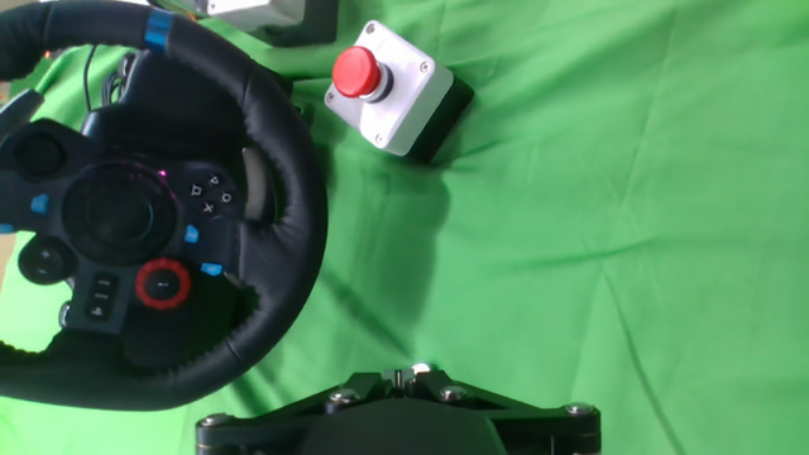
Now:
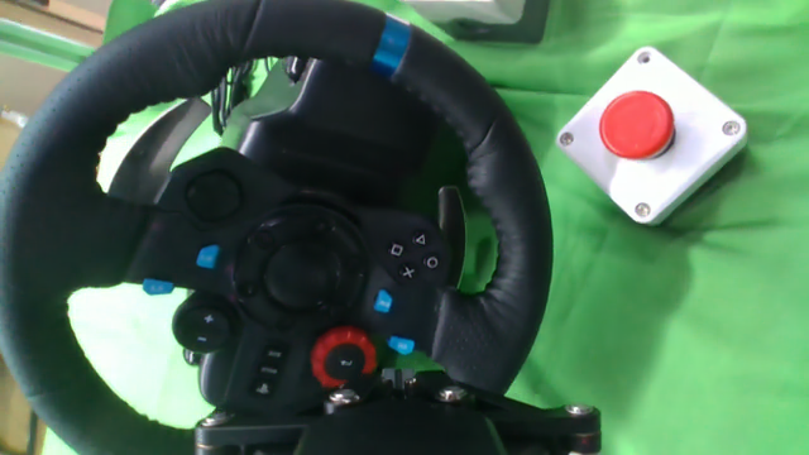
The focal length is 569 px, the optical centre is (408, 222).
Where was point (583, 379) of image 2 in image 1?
[388, 296]
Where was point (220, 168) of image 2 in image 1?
[42, 133]
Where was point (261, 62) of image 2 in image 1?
hidden
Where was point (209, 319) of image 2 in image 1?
[46, 254]
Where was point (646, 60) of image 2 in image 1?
[372, 30]
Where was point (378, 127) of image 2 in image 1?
[189, 107]
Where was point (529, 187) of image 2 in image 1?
[290, 129]
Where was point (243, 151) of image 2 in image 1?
[82, 136]
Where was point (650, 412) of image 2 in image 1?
[434, 310]
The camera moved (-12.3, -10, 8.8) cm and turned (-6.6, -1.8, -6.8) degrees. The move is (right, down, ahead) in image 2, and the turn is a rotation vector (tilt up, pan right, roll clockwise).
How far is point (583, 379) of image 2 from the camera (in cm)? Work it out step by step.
Match in image 1: (388, 296)
Lens distortion: small
Without the rotation = (388, 296) rotated by (6.6, 1.8, 6.8) degrees = (401, 228)
Disparity in x = 401 - 583 = -182 px
Pixels from centre = 401 - 408 = -7 px
Depth = (focal length × move right - pixels from centre × move ahead) / disparity = (569 × (-12.3) - (-7) × 8.8) / (-182) = (-6998.7 - (-61.6)) / (-182) = -6937.1 / (-182) = 38.1 cm
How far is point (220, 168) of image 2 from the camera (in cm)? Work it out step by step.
Match in image 1: (42, 133)
Lens distortion: small
Without the rotation = (42, 133) rotated by (6.6, 1.8, 6.8) degrees = (74, 24)
Disparity in x = 74 - 220 = -146 px
Pixels from centre = 74 - 408 = -334 px
Depth = (focal length × move right - pixels from centre × move ahead) / disparity = (569 × (-12.3) - (-334) × 8.8) / (-146) = (-6998.7 - (-2939.2)) / (-146) = -4059.5 / (-146) = 27.8 cm
